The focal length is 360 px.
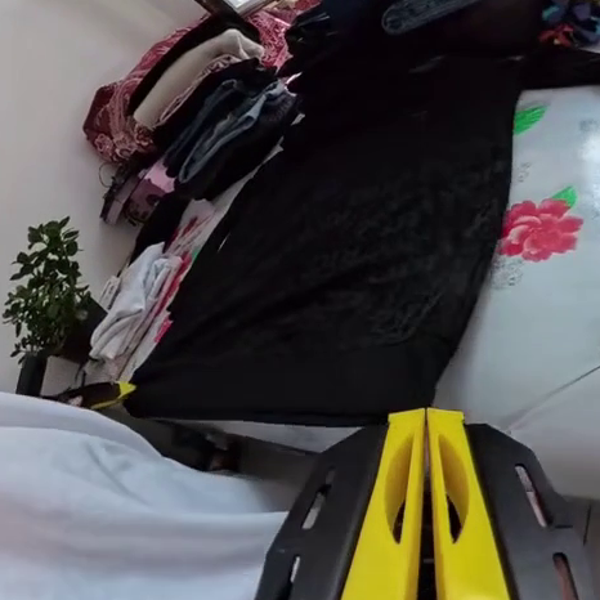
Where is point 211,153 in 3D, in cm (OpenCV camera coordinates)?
(-28.0, -44.8, 110.8)

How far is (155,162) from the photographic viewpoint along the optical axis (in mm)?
1633

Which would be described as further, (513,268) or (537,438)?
(513,268)

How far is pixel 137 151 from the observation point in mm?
1621

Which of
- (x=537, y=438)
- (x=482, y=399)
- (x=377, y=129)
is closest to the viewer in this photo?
(x=537, y=438)

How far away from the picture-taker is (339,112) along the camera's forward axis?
33.62 inches

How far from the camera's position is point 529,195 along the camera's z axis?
0.330m

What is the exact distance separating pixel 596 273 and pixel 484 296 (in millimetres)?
100

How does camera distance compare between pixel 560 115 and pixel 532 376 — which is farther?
pixel 560 115

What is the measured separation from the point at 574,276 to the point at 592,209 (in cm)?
8.6

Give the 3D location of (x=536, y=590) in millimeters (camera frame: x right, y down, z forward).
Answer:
(41, 51, 40)

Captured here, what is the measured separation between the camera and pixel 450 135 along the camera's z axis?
0.487 metres

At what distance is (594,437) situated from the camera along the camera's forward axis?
0.172 meters

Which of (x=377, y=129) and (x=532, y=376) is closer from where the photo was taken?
(x=532, y=376)

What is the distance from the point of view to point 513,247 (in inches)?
12.00

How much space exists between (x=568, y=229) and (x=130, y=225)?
1973mm

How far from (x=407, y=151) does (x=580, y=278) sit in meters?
0.366

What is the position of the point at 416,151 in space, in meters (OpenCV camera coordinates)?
(0.156, -0.229, 0.517)

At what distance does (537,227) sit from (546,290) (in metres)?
0.081

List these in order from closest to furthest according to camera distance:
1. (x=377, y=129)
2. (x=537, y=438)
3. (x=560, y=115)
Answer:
(x=537, y=438)
(x=560, y=115)
(x=377, y=129)

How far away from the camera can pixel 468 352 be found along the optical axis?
275 mm

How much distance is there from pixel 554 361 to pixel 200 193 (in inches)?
48.23

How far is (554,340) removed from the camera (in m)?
0.225
